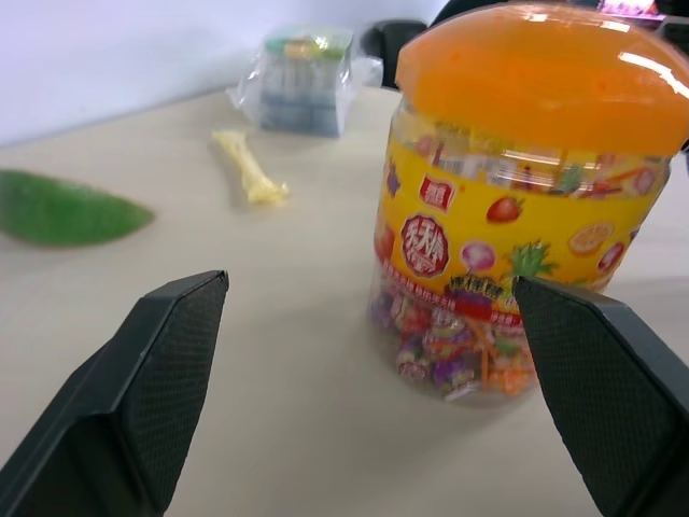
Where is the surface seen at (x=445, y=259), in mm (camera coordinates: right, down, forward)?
(47, 0, 199)

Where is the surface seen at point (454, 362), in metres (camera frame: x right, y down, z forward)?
(0.062, 0.058, 0.236)

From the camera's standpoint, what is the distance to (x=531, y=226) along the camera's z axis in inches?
6.79

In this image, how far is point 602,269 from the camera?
0.628 feet

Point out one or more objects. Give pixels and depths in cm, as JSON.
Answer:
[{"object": "jar", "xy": [506, 225], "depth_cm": 17.5}]

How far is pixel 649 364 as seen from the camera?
0.061 m

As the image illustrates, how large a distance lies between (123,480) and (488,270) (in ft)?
0.540

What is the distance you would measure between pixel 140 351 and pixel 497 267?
0.160 metres

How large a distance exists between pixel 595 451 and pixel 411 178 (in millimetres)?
144

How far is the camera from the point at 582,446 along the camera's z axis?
73mm

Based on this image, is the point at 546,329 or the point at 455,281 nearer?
the point at 546,329

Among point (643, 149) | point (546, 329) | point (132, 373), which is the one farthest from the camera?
point (643, 149)

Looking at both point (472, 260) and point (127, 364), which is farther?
point (472, 260)

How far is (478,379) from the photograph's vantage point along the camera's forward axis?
0.237m

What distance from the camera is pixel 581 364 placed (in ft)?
0.244

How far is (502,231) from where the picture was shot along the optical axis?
17.7 cm

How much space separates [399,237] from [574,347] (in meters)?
0.144

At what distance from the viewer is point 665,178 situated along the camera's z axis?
174 mm
